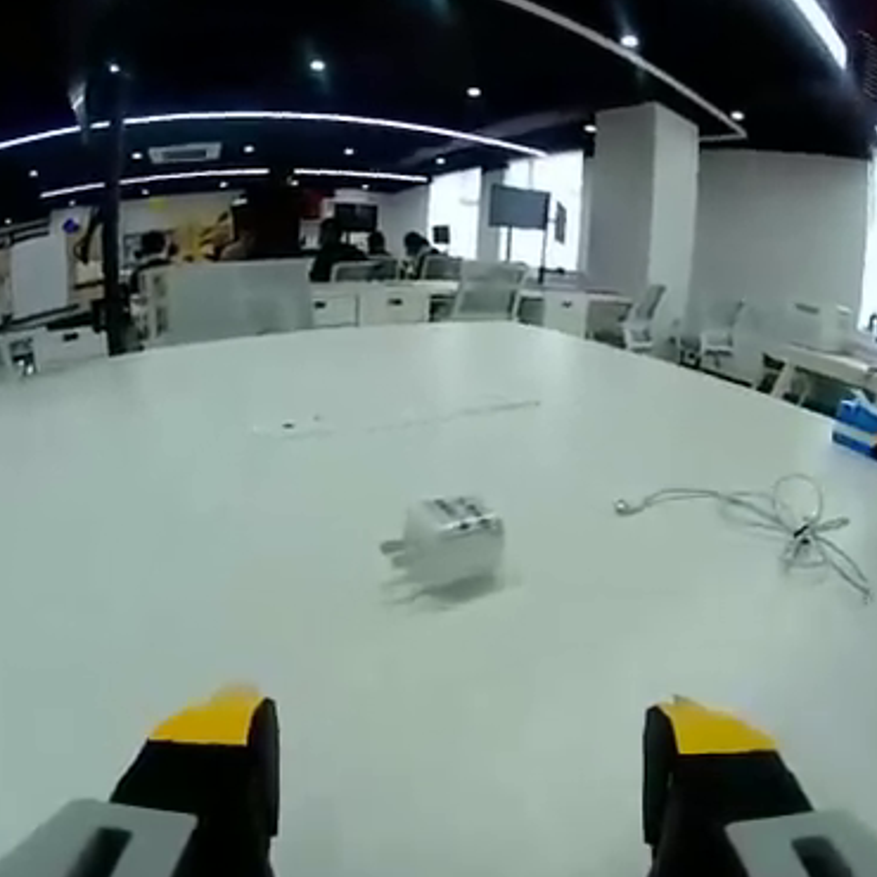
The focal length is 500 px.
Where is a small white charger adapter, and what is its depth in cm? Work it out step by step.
Position in the image: (446, 541)
Opposite edges: (385, 549), (502, 537)
Apparent size = √((502 − 385)² + (549 − 537)²) = 118 px
Actual size ≈ 5.6 cm
Depth = focal length × actual size / apparent size = 500 × 5.6 / 118 = 23.7 cm
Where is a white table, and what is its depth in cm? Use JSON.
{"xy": [84, 593], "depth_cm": 20.4}
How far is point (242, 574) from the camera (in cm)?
23.8
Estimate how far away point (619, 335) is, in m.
3.463
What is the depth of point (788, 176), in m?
3.227
